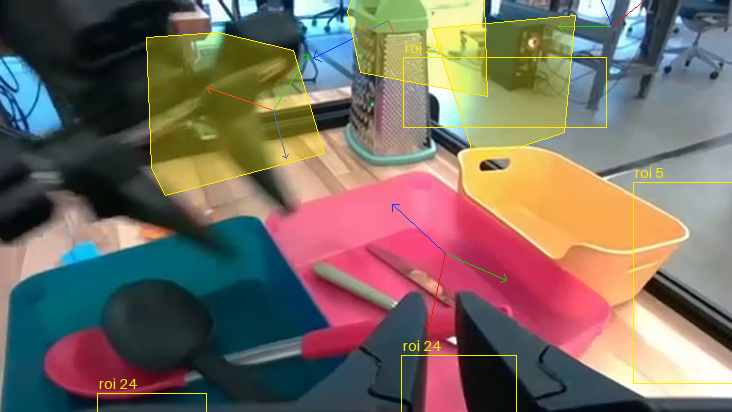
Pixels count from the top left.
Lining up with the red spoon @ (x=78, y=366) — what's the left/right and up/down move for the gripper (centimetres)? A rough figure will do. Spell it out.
left: twenty-five centimetres / down: fourteen centimetres
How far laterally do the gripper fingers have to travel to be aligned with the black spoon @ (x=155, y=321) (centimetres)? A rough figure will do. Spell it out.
left: twenty centimetres
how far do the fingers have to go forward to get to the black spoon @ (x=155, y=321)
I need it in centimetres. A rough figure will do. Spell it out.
nineteen centimetres
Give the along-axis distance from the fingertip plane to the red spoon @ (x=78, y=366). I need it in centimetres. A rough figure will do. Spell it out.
sixteen centimetres
